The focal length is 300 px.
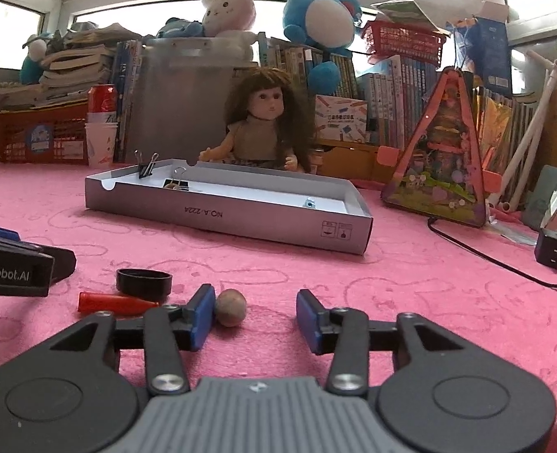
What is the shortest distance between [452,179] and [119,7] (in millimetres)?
1052

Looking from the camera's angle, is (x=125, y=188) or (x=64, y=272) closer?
(x=64, y=272)

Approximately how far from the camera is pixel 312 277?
0.22 m

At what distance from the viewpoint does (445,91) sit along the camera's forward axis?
40.2cm

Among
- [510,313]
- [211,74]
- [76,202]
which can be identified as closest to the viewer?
[510,313]

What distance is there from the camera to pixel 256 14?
25.90 inches

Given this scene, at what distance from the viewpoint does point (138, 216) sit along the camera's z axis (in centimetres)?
28.8

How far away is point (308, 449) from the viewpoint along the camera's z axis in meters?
0.04

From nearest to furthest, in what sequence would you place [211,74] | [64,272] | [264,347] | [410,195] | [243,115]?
[264,347], [64,272], [410,195], [243,115], [211,74]

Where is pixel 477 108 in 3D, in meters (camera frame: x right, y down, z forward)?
(0.484, -0.278, 0.589)

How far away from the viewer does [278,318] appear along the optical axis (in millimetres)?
168

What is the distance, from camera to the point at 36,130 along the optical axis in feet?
1.91

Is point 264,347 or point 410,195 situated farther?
point 410,195

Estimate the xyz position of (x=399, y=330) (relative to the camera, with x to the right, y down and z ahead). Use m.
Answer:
(0.037, 0.031, 0.085)

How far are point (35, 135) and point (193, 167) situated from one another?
506 mm

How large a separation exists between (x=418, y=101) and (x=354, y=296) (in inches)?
24.84

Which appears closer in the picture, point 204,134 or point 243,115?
point 243,115

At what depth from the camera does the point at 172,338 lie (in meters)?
0.07

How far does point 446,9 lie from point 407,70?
367 mm

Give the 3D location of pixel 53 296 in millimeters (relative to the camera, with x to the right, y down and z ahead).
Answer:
(-133, 43, 144)

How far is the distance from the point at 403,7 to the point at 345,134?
0.32 meters

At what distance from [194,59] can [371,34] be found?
43.2 centimetres

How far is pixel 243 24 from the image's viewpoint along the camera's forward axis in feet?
2.13
